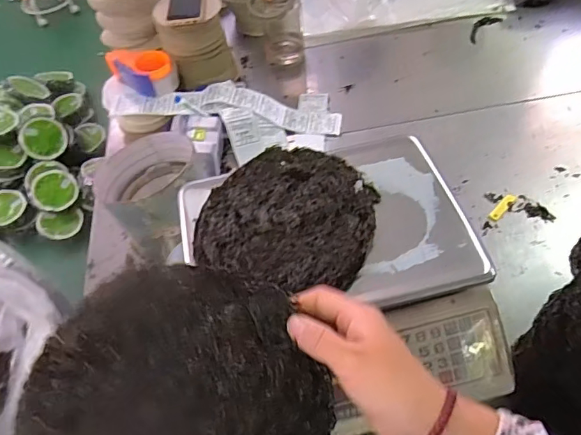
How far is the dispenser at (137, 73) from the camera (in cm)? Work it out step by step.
Edge pixels: (111, 72), (178, 73)
Real span across the view ~ 15.0 cm
Span in the image = sqrt((178 - 111)**2 + (73 - 72)**2) = 67 px
Focal length ~ 470 px
Depth = focal length * real span / span in the image = 470 * 15.0 / 67 = 105.2 cm
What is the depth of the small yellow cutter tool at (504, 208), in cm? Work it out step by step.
Edge pixels: (513, 194), (491, 220)
Real span across the view ~ 6.5 cm
Span in the image = sqrt((513 - 491)**2 + (220 - 194)**2) = 34 px
Depth = focal length * real span / span in the image = 470 * 6.5 / 34 = 89.9 cm
